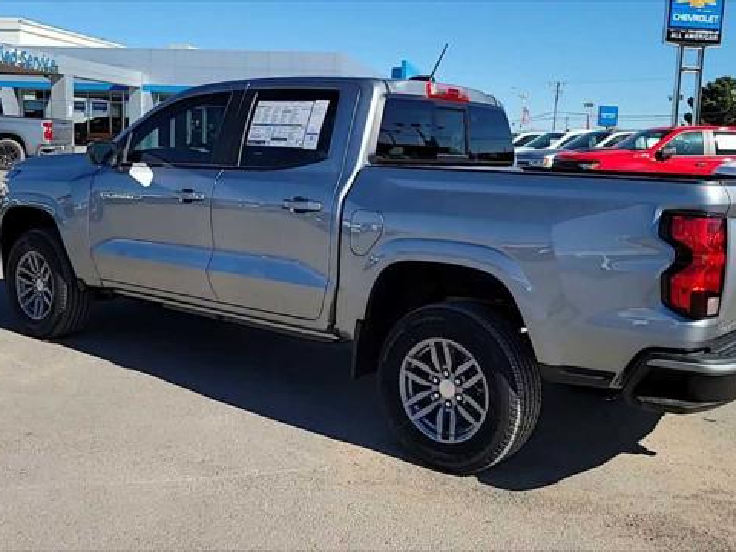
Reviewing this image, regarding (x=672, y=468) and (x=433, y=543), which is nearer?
(x=433, y=543)

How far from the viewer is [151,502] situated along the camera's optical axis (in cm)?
376

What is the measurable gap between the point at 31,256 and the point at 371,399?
2.91 meters

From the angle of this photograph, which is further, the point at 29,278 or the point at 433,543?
the point at 29,278

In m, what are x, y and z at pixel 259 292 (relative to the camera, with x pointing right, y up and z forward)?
(-0.62, -0.09, 4.79)

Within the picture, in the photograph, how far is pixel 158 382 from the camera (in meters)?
5.40

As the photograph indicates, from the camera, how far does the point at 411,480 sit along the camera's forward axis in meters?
4.01

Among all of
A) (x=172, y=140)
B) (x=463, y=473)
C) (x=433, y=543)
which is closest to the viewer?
(x=433, y=543)

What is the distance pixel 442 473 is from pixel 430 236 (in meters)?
1.16

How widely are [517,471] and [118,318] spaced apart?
4116 mm

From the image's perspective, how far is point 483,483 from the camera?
3979mm

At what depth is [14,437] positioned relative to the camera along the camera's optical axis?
14.8ft

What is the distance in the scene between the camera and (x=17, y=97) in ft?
147

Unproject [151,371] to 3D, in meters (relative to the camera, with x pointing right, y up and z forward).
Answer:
(-1.45, -0.64, 5.62)

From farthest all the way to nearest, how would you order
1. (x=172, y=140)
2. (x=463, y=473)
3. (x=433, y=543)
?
(x=172, y=140)
(x=463, y=473)
(x=433, y=543)

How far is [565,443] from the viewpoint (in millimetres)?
4470

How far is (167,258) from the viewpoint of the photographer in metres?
5.31

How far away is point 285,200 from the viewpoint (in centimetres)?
460

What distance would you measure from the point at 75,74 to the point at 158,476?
110 feet

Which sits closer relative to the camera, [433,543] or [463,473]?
[433,543]

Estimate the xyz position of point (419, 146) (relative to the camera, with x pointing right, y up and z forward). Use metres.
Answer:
(0.30, 0.75, 4.83)

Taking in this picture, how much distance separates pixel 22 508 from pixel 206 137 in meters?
2.47

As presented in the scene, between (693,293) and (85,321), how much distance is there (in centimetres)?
457
